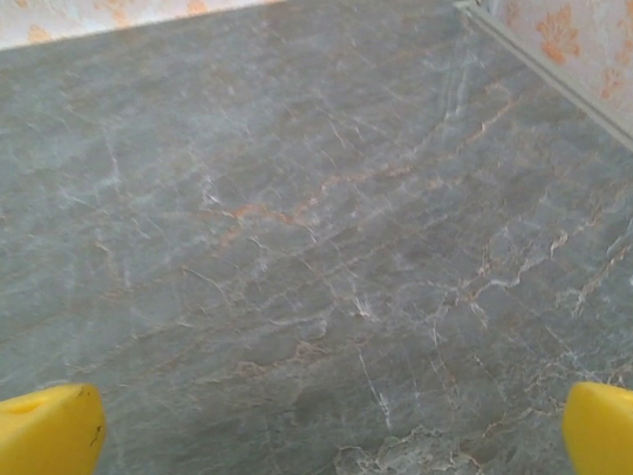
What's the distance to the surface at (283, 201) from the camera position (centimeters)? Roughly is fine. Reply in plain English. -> From the lens, the surface at (283, 201) is about 23 cm away.
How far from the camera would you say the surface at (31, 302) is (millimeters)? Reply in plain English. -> The surface at (31, 302) lies at roughly 203 mm from the camera.
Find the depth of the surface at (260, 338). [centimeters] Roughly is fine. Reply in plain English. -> The range from the camera to the surface at (260, 338) is 18 cm.
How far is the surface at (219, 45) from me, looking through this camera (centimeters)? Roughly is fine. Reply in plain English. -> The distance between the lens and the surface at (219, 45) is 36 cm.
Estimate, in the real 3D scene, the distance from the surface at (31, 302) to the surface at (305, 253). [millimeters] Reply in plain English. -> In the real scene, the surface at (31, 302) and the surface at (305, 253) are separated by 122 mm, point to point.
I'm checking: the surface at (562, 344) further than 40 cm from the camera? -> nope
